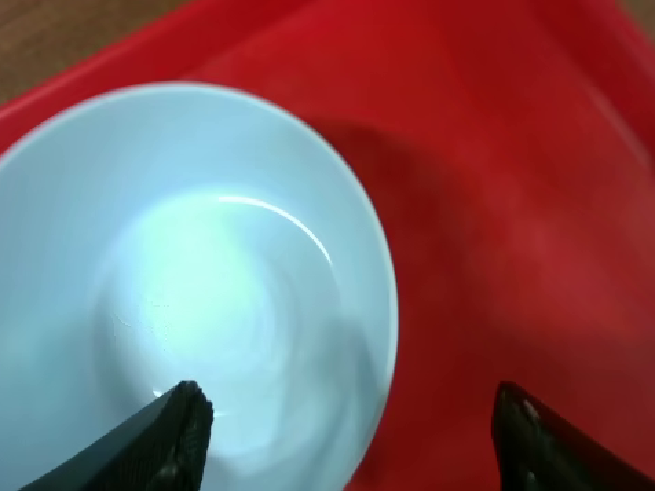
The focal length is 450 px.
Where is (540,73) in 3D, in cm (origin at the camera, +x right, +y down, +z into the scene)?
(7.6, -6.2, 15.6)

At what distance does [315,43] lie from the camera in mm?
172

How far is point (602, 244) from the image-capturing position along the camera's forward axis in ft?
0.460

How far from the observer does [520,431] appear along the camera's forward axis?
77 millimetres

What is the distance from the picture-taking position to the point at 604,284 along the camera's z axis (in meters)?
0.137

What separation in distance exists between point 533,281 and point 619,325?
0.029 m

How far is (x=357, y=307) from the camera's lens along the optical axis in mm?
139

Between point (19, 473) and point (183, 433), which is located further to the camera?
point (19, 473)

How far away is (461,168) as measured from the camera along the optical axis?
153mm

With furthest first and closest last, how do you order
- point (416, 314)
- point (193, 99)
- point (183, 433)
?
point (416, 314) > point (193, 99) > point (183, 433)

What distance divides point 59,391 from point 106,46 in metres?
0.137

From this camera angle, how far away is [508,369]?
137mm

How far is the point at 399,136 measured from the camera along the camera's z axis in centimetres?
15.9

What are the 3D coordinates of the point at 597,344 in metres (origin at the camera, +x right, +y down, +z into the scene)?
(0.084, 0.031, 0.134)

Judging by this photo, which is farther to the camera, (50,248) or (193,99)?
(50,248)

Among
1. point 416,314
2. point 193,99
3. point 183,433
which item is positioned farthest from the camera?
point 416,314

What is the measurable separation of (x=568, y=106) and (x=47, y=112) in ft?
0.628

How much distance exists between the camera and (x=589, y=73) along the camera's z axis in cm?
15.1

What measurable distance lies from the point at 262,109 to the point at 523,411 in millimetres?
91

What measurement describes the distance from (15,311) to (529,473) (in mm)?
149

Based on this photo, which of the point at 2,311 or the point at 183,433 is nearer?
the point at 183,433

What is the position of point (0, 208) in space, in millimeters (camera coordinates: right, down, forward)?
(-94, -11, 132)

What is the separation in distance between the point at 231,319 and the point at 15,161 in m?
0.077
